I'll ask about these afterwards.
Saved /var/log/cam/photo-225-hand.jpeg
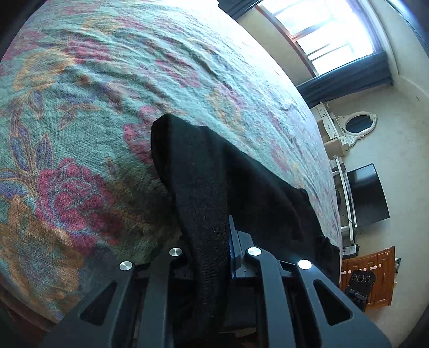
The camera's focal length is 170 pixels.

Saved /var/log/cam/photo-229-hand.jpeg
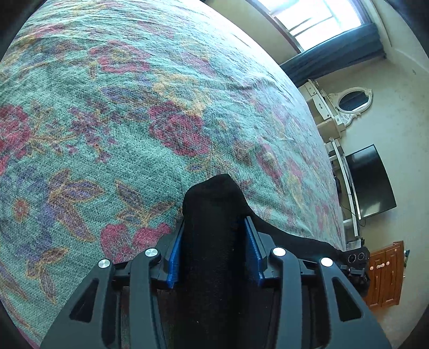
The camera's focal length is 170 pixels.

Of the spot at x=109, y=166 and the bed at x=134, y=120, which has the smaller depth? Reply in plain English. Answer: Looking at the spot at x=109, y=166 and the bed at x=134, y=120, the camera sits closer to the spot at x=109, y=166.
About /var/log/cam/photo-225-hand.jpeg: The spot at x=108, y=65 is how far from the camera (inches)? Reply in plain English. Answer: The spot at x=108, y=65 appears at a camera distance of 4.5 inches.
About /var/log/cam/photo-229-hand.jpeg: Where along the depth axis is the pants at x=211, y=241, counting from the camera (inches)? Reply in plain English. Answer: The distance from the camera to the pants at x=211, y=241 comes out to 4.0 inches.
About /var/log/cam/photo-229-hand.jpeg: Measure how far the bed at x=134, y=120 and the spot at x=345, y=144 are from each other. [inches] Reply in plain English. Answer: The 3D distance between the bed at x=134, y=120 and the spot at x=345, y=144 comes to 103.2 inches.
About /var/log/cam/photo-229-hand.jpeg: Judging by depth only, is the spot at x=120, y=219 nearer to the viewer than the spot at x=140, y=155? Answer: Yes
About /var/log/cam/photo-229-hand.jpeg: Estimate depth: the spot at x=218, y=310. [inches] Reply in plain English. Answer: The spot at x=218, y=310 appears at a camera distance of 3.1 inches.
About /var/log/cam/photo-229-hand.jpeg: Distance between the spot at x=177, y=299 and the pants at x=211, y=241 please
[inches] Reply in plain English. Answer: A string stretched from the spot at x=177, y=299 to the pants at x=211, y=241 would measure 1.8 inches.
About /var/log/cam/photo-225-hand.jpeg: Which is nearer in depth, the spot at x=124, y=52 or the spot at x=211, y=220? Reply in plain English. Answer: In the comparison between the spot at x=124, y=52 and the spot at x=211, y=220, the closer to the camera is the spot at x=211, y=220.
